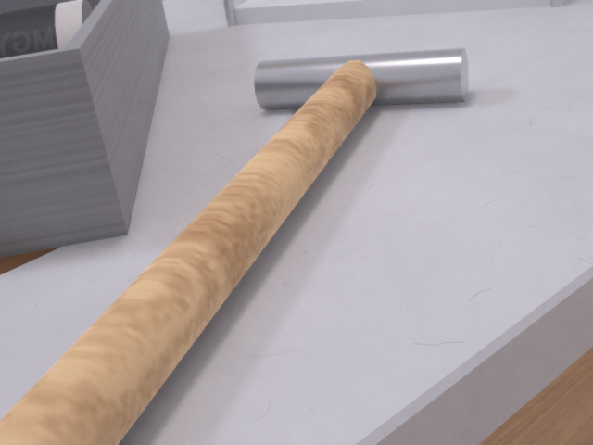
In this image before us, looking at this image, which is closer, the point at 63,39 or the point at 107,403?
the point at 107,403

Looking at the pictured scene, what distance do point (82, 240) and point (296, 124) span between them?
0.099 metres

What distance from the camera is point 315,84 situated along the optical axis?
1.378 feet

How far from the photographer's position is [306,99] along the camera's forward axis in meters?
0.426

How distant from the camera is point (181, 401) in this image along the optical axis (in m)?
0.215

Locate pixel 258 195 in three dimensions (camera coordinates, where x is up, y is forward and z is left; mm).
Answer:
(9, 278, 13)

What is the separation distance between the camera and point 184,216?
0.328 metres

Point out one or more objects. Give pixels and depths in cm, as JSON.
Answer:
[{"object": "hammer", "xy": [220, 243], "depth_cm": 24.9}]

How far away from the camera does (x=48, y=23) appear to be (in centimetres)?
44.9

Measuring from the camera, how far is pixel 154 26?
0.568 metres

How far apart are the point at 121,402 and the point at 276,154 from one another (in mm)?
138

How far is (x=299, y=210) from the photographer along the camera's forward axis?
31.7 centimetres

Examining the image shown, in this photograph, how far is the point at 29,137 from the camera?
0.299 m

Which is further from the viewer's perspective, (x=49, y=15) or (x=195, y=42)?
(x=195, y=42)

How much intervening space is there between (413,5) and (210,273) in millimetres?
435

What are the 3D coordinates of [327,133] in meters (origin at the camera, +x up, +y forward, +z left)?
(0.037, 0.338, -0.013)

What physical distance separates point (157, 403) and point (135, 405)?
20 millimetres

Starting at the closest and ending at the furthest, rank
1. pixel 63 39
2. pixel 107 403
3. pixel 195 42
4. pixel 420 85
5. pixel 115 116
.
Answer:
pixel 107 403 → pixel 115 116 → pixel 420 85 → pixel 63 39 → pixel 195 42
